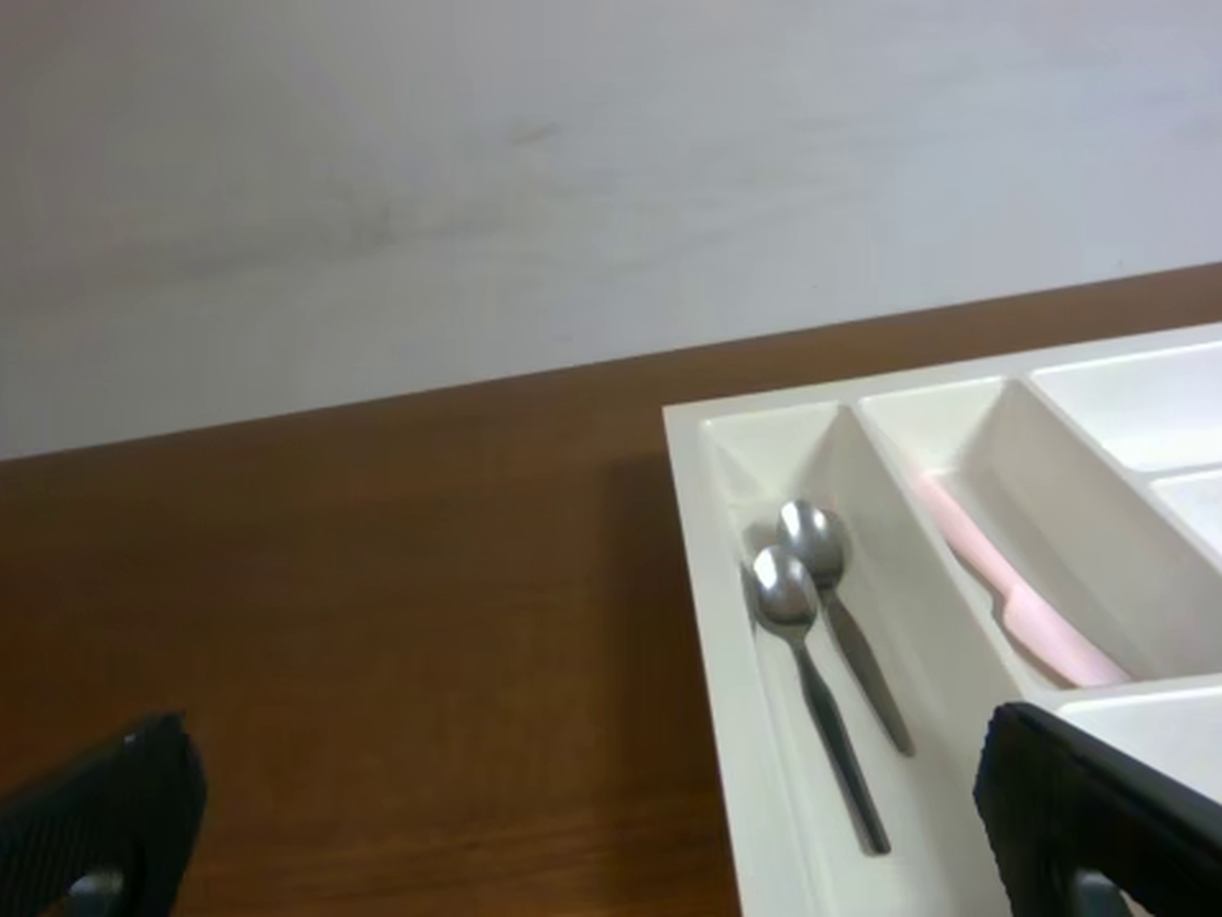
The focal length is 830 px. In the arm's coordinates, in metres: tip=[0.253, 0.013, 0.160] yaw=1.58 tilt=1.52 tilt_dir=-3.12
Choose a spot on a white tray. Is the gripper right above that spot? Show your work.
White tray: at (1129, 431)
Where the gripper would land: below the picture
Offset right in the picture ≈ 0.245 m
Offset up in the picture ≈ 0.302 m
Picture right, in the arm's axes = (cos(yaw), sin(yaw)) = (cos(1.58), sin(1.58)) = (-0.009, 1.000)
Picture up, in the arm's axes = (-sin(yaw), cos(yaw)) = (-1.000, -0.009)
Move = offset right × picture right + offset up × picture up = 0.245 × (-0.009, 1.000) + 0.302 × (-1.000, -0.009) = (-0.304, 0.242) m
Goal = tip + move = (0.253, 0.013) + (-0.304, 0.242) = (-0.051, 0.255) m
Length of the move = √((-0.304)² + 0.242²) = 0.389 m
Lined up (within 0.02 m)? 0.389 ≥ 0.02, so no
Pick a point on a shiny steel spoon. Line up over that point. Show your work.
Shiny steel spoon: at (787, 597)
Where the gripper would land: below the picture
Offset right in the picture ≈ 0.055 m
Offset up in the picture ≈ 0.205 m
Picture right, in the arm's axes = (cos(yaw), sin(yaw)) = (cos(1.58), sin(1.58)) = (-0.009, 1.000)
Picture up, in the arm's axes = (-sin(yaw), cos(yaw)) = (-1.000, -0.009)
Move = offset right × picture right + offset up × picture up = 0.055 × (-0.009, 1.000) + 0.205 × (-1.000, -0.009) = (-0.205, 0.053) m
Goal = tip + move = (0.253, 0.013) + (-0.205, 0.053) = (0.048, 0.066) m
Length of the move = √((-0.205)² + 0.053²) = 0.212 m
Lined up already (within 0.02 m)? 0.212 ≥ 0.02, so no
